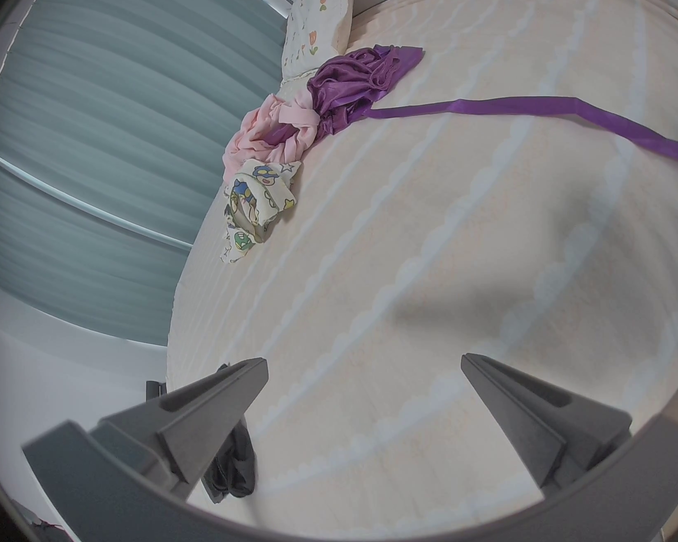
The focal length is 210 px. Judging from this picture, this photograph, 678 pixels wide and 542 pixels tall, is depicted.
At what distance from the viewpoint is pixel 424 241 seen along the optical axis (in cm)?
14.8

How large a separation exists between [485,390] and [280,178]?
1.092 feet

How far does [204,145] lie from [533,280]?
171.5 cm

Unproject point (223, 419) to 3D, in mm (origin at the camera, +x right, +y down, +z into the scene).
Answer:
(-42, 53, 64)

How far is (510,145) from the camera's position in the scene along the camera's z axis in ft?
0.358

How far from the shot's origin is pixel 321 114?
28.8 cm

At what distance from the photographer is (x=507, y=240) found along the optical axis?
4.15 inches

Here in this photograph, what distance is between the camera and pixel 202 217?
1.500m

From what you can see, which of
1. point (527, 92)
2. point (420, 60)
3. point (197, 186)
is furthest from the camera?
point (197, 186)

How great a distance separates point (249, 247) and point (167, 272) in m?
1.861

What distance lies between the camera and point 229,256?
0.437m

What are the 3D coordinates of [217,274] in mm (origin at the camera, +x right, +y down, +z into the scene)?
(-325, 14, 536)

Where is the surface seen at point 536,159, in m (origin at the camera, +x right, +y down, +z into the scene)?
(0.131, -0.073, 0.095)

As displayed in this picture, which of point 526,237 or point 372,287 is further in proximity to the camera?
point 372,287

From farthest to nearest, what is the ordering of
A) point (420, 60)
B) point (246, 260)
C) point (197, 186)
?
point (197, 186) → point (246, 260) → point (420, 60)

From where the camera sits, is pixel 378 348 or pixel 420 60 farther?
pixel 420 60

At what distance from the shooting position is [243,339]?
1.061 ft

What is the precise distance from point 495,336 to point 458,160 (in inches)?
5.20

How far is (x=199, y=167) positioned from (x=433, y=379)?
1727mm

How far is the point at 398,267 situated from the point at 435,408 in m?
0.101

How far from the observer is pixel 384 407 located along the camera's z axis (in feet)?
0.450

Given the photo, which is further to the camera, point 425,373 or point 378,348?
point 378,348

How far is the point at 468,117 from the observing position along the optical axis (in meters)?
0.138
